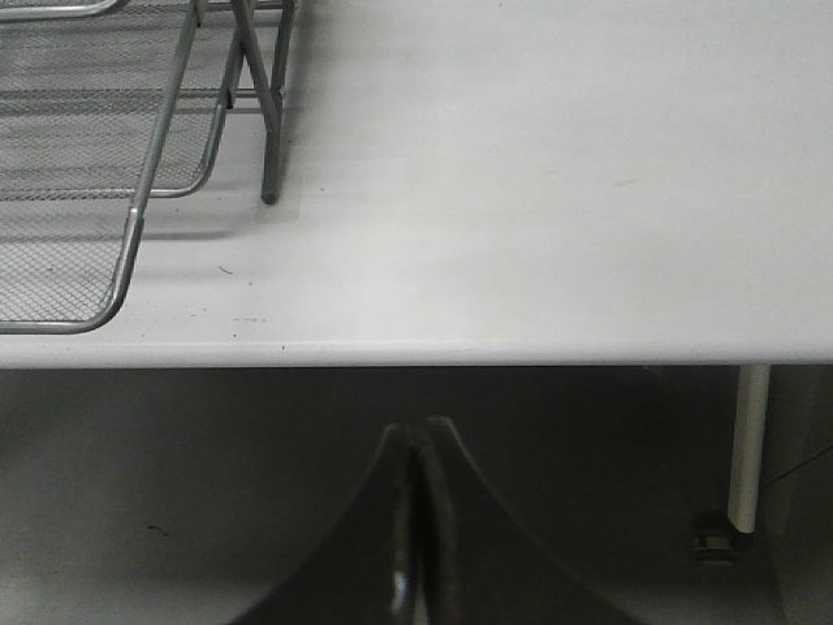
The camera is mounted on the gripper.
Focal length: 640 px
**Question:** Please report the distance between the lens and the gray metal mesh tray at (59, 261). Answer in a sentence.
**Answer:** It's about 43.9 cm away.

